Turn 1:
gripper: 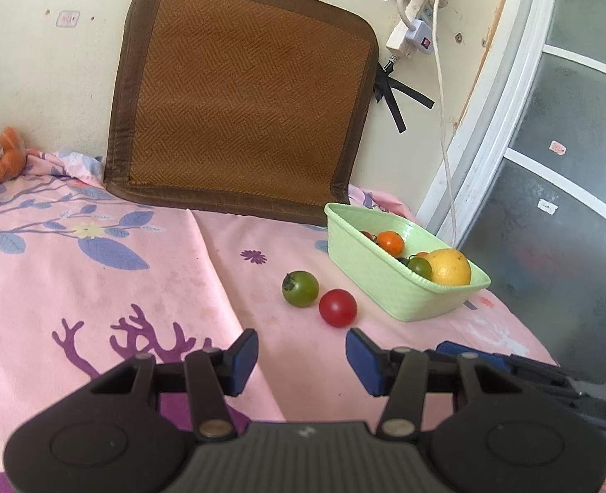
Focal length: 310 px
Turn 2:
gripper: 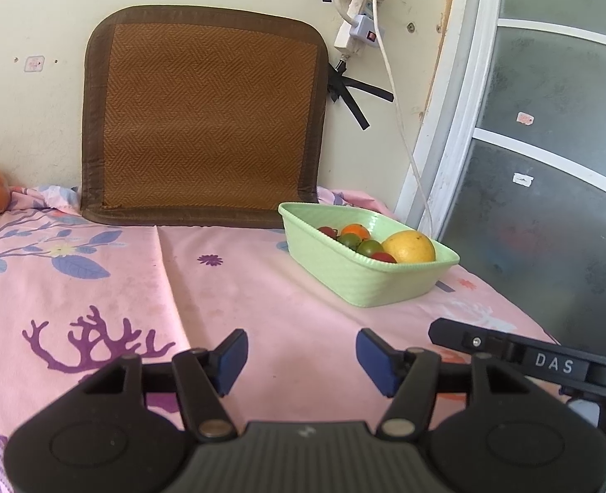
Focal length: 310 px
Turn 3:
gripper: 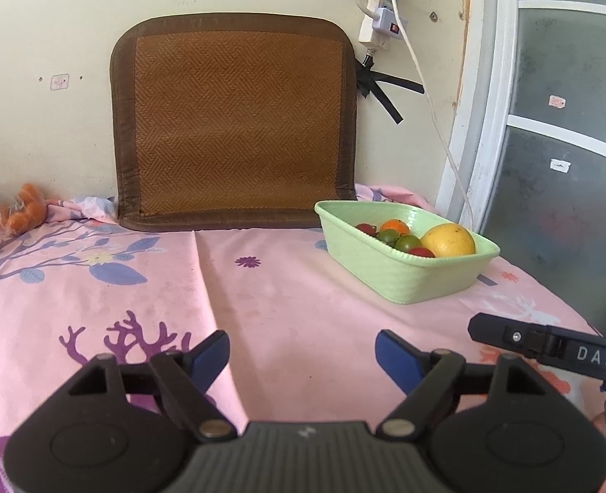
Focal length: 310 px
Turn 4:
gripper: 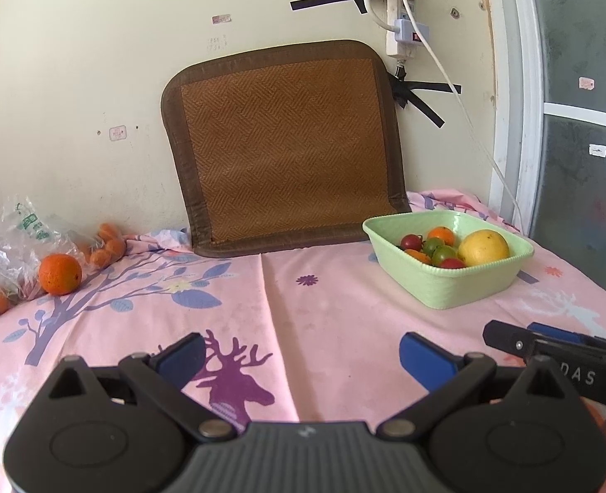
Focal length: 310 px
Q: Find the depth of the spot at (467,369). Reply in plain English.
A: The distance between the lens and the spot at (467,369) is 7.8cm.
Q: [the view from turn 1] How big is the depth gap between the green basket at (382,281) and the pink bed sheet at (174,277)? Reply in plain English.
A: The depth of the green basket at (382,281) exceeds that of the pink bed sheet at (174,277) by 5.5cm.
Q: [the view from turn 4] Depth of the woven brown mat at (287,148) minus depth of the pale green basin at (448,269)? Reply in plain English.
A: Depth-wise, the woven brown mat at (287,148) exceeds the pale green basin at (448,269) by 24.5cm.
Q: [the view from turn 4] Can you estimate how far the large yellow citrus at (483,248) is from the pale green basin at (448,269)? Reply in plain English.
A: The segment joining the pale green basin at (448,269) and the large yellow citrus at (483,248) has a length of 7.2cm.
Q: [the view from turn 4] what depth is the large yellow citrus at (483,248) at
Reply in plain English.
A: The range from the camera to the large yellow citrus at (483,248) is 28.5cm.
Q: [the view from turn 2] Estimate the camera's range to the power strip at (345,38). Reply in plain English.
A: The z-distance from the camera to the power strip at (345,38) is 43.4cm.
